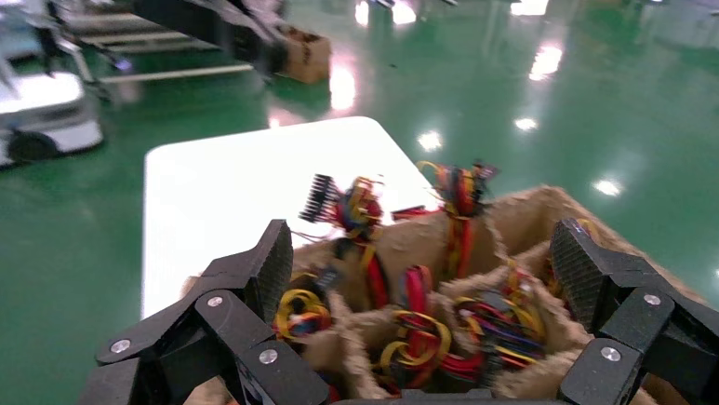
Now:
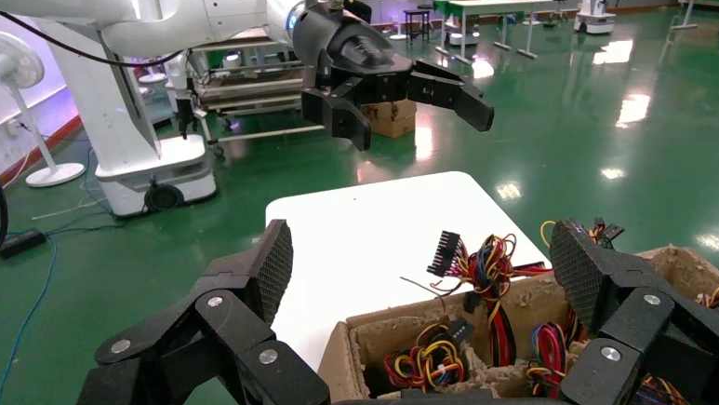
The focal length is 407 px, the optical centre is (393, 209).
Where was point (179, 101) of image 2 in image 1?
[37, 30]
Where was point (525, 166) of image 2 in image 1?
[442, 115]
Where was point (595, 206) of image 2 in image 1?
[505, 154]
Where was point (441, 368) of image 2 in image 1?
[294, 318]
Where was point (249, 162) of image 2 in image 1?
[144, 107]
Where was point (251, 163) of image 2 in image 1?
[146, 108]
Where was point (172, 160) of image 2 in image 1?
[38, 103]
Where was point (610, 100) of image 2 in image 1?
[524, 51]
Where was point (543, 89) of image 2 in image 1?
[462, 38]
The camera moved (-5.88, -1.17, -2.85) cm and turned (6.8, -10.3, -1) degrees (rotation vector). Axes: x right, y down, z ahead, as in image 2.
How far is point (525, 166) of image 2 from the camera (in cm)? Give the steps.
In image 1: (442, 115)
Lens distortion: small
Without the rotation = (442, 115) rotated by (-6.8, 10.3, 1) degrees = (518, 164)
Parallax in x = 518 − 525 = -7 px, too small to triangulate
Depth by eye ≈ 258.3 cm
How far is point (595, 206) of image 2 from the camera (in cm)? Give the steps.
In image 1: (505, 154)
Lens distortion: small
Without the rotation = (505, 154) rotated by (-6.8, 10.3, 1) degrees = (588, 203)
Parallax in x = 588 − 595 = -7 px, too small to triangulate
Depth by eye ≈ 218.7 cm
